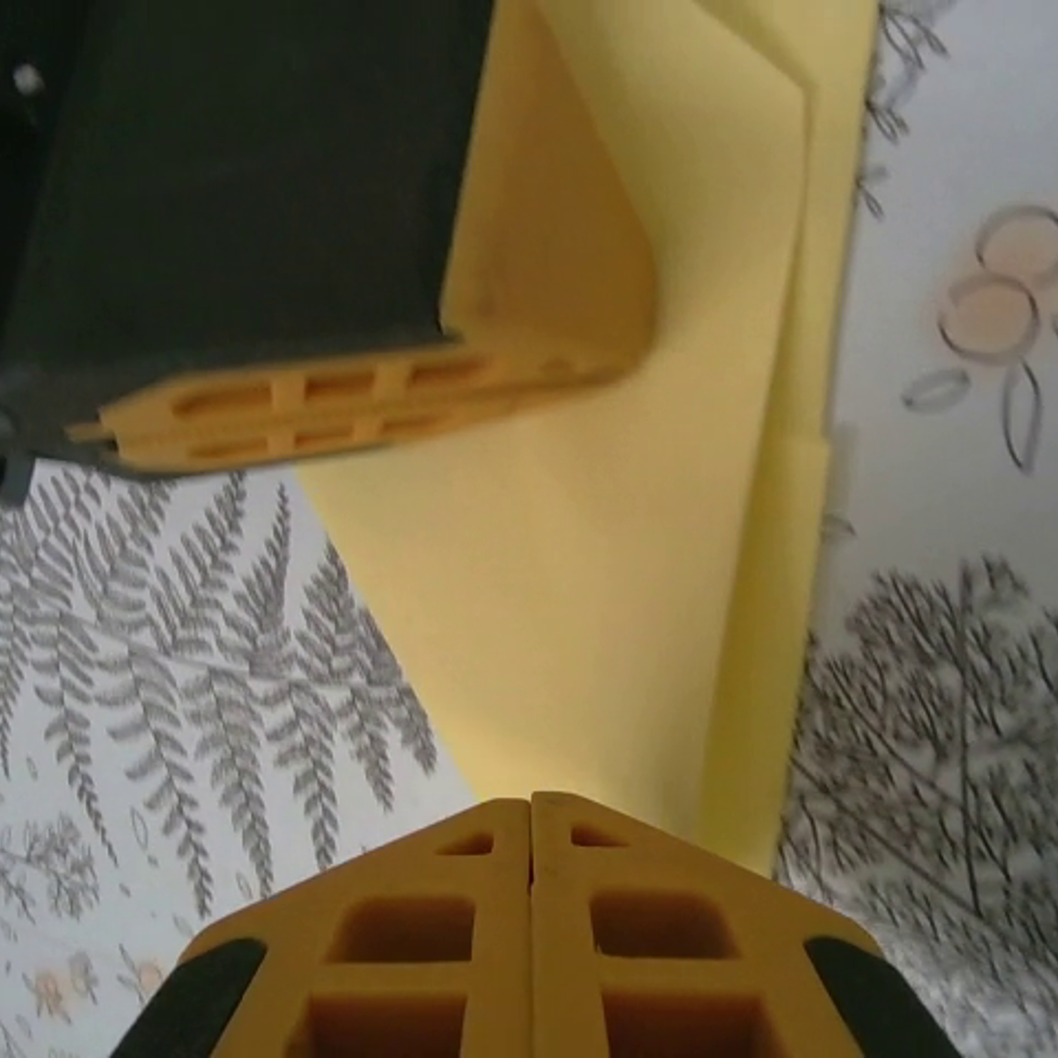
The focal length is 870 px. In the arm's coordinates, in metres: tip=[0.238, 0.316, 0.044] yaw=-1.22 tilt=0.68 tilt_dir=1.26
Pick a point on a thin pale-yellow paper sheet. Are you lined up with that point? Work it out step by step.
Thin pale-yellow paper sheet: pixel (547, 560)
Spot straight below the gripper: (646, 768)
Error right in the picture ≈ -0.016 m
Error up in the picture ≈ 0.027 m
Picture right, in the arm's axes = (cos(yaw), sin(yaw)) = (cos(-1.22), sin(-1.22)) = (0.344, -0.939)
Picture up, in the arm's axes = (-sin(yaw), cos(yaw)) = (0.939, 0.344)
Move = error right × picture right + error up × picture up = -0.016 × (0.344, -0.939) + 0.027 × (0.939, 0.344) = (0.020, 0.024) m
New position = tip + move = (0.238, 0.316) + (0.020, 0.024) = (0.258, 0.340) m
Length of the move = √(0.020² + 0.024²) = 0.031 m
Lined up (within 0.02 m)? 0.031 ≥ 0.02, so no
